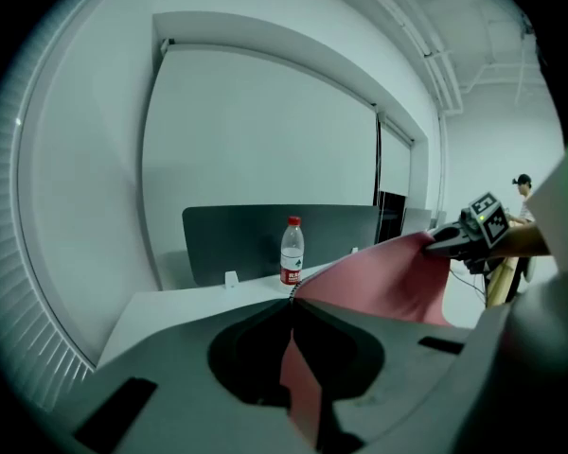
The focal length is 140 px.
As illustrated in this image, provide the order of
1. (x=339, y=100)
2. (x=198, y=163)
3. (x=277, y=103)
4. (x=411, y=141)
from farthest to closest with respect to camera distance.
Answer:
(x=411, y=141) > (x=339, y=100) > (x=277, y=103) > (x=198, y=163)

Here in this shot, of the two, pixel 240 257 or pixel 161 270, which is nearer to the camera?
pixel 240 257

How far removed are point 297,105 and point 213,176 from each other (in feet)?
1.67

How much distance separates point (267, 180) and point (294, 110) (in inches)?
14.52

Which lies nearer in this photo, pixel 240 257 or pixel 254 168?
pixel 240 257

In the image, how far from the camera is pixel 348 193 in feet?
2.61

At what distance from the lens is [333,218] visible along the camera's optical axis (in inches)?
20.76

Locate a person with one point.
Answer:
(523,194)

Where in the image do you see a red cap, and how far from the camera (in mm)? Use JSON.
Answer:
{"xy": [293, 220], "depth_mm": 369}

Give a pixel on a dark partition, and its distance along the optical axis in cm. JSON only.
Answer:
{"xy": [269, 231], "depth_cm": 43.6}

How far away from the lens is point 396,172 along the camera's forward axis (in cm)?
108.5

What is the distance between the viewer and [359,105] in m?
0.69

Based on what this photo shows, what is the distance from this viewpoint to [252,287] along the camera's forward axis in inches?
17.06

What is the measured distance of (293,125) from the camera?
0.57 meters

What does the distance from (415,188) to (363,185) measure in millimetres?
1013

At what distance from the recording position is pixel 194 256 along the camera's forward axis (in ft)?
1.18

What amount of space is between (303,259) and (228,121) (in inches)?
24.05

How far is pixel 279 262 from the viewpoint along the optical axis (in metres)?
0.49

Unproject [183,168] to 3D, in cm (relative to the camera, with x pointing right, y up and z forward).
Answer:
(-36.9, 21.2, 43.9)

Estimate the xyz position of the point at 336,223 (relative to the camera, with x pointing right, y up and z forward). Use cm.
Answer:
(20.8, 1.3, 54.0)
